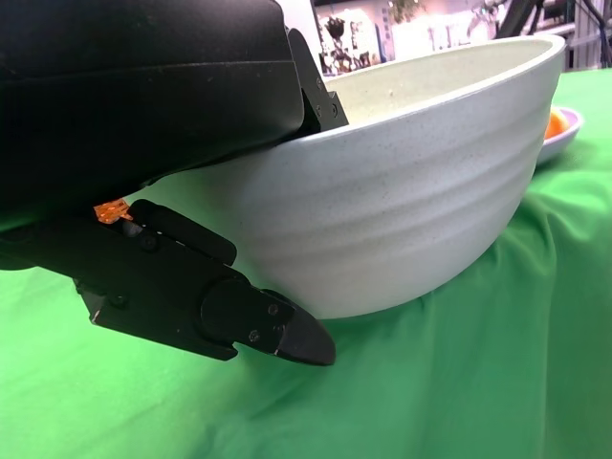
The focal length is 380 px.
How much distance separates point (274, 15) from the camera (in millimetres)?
96

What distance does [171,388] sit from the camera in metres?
0.168

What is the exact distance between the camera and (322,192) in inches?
4.43

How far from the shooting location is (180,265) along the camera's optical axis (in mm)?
102

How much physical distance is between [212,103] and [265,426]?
11.4 cm

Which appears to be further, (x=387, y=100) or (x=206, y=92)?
(x=387, y=100)

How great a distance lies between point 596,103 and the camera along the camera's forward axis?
427 mm

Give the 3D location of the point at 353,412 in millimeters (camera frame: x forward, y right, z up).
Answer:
(137, 15, -67)

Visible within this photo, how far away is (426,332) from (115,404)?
0.142m

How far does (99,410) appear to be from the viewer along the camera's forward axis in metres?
0.165

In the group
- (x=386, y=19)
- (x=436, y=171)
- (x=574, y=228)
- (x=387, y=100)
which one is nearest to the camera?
(x=436, y=171)

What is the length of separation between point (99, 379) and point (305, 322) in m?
0.125

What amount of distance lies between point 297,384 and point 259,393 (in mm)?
16

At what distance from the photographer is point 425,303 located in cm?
17.4

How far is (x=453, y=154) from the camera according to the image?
0.372 feet

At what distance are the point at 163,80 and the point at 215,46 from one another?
1.6 cm

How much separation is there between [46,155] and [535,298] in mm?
191

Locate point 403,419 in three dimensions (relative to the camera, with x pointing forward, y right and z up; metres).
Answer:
(0.135, 0.033, -0.069)

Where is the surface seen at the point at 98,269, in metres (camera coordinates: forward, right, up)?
(0.088, -0.050, -0.009)

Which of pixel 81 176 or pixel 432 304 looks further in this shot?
pixel 432 304

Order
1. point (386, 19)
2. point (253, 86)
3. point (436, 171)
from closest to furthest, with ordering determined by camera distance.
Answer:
point (253, 86) → point (436, 171) → point (386, 19)

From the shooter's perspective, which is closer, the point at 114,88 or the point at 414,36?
the point at 114,88

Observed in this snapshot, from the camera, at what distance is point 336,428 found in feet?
0.433
